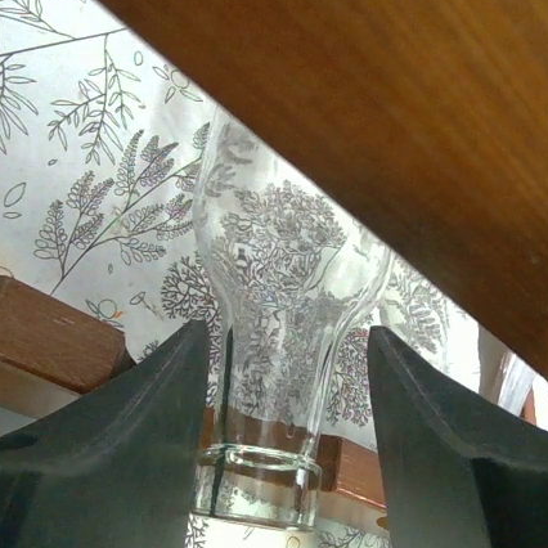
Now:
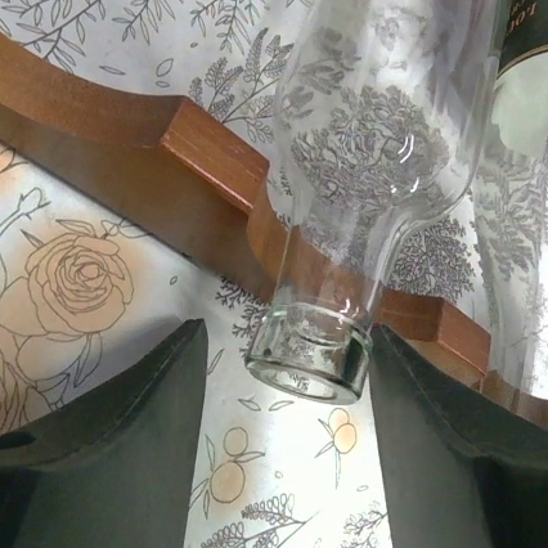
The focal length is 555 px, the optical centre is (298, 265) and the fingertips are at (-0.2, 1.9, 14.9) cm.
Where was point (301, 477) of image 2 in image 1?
out of view
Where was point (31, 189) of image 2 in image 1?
out of view
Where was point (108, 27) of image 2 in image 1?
out of view
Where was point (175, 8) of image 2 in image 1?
[28, 122]
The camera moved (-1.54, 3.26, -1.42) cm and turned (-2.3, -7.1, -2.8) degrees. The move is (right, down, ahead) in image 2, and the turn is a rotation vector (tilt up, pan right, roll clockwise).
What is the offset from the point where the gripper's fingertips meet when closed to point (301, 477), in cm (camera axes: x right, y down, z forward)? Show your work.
Same point in image 1: out of view, so can't triangulate
Depth ≈ 16.7 cm
Right of the camera = (x − centre x) × depth ÷ focal length = (301 − 298) × 16.7 ÷ 555 = 0.1 cm
Down from the camera = (y − centre y) × depth ÷ focal length = (477 − 265) × 16.7 ÷ 555 = 6.4 cm
From the fingertips = (right, down, depth) − fingertips = (0.1, 6.4, 16.7) − (-0.2, 1.9, 14.9) = (0.3, 4.5, 1.8) cm
Is that point where the fingertips would close? no
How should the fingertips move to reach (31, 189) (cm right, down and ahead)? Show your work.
Same point in image 1: out of view, so can't triangulate
Depth ≈ 13.5 cm
Right of the camera = (x − centre x) × depth ÷ focal length = (31 − 298) × 13.5 ÷ 555 = -6.5 cm
Down from the camera = (y − centre y) × depth ÷ focal length = (189 − 265) × 13.5 ÷ 555 = -1.8 cm
From the fingertips = (right, down, depth) − fingertips = (-6.5, -1.8, 13.5) − (-0.2, 1.9, 14.9) = (-6.3, -3.7, -1.4) cm
Is that point where the fingertips would close? no
